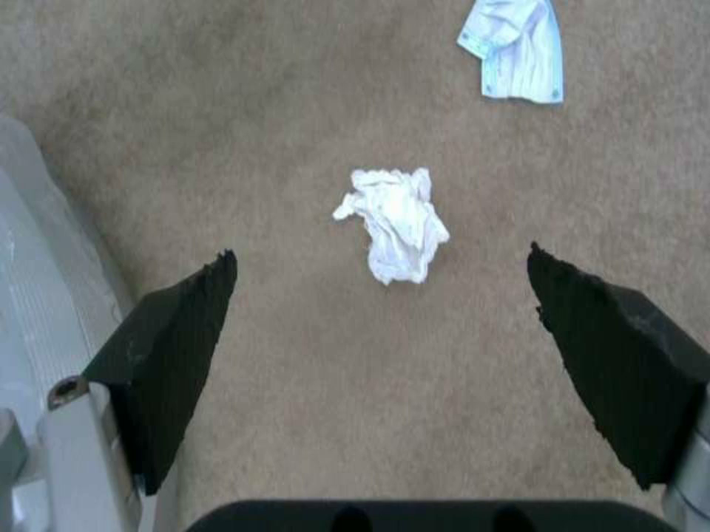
What's the camera's distance to the spot at pixel 390,378?
(A) 4 inches
(B) 15 inches
(C) 8 inches
(D) 30 inches
B
I want to know how far the spot at pixel 647,100 is from the crumpled white tissue at pixel 396,224.
(A) 6 inches
(B) 13 inches
B
Given 8 inches, is the crumpled white tissue at pixel 396,224 nearer the camera than that?
(A) Yes
(B) No
B
